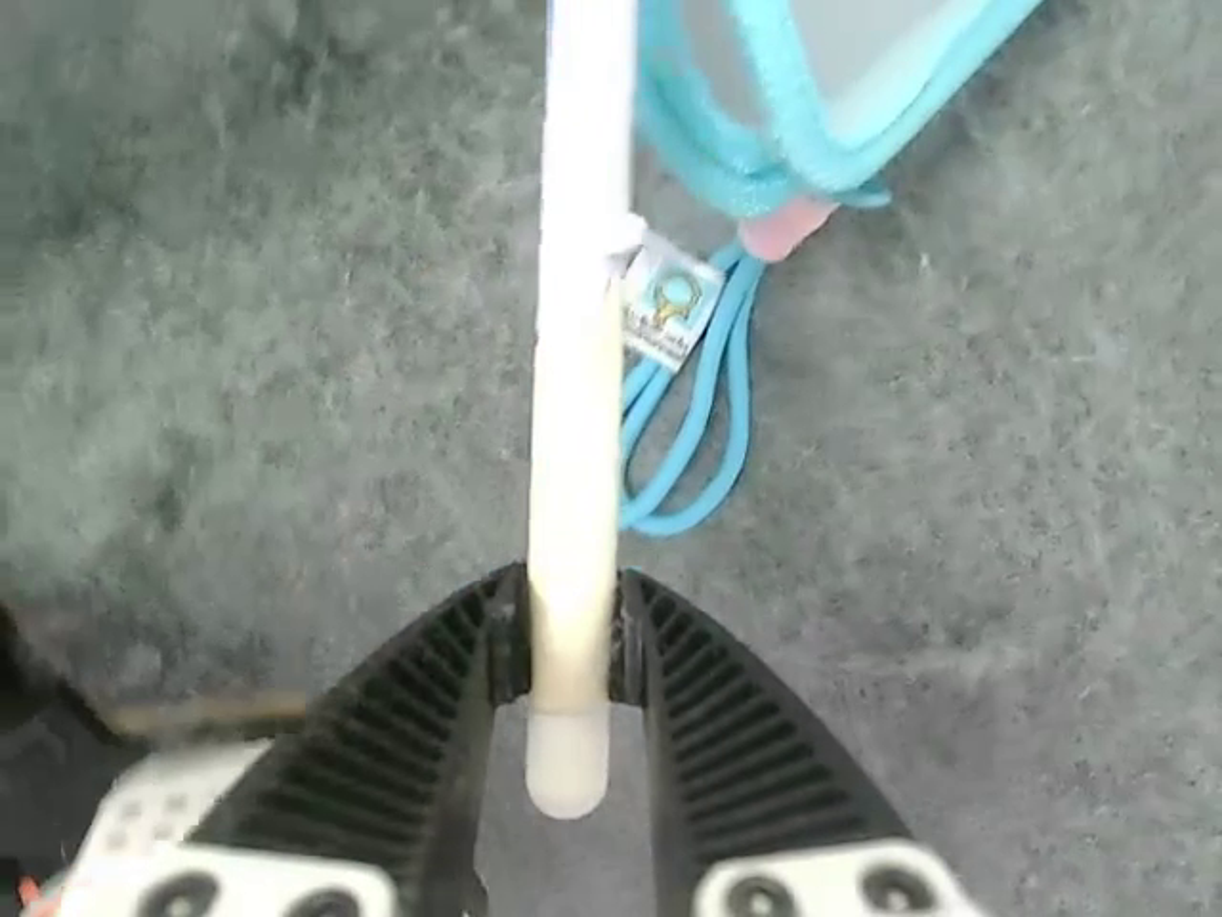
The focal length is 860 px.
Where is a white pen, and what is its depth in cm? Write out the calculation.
Location: (581, 287)
Opposite edges: (533, 407), (619, 410)
Apparent size = sqrt((619 - 533)**2 + (410 - 407)**2) = 86 px
Physical size ~ 1.3 cm
Depth = focal length * physical size / apparent size = 860 * 1.3 / 86 = 13.0 cm
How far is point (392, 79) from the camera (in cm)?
22.7
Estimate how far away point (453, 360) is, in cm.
23.7
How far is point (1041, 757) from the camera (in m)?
0.284
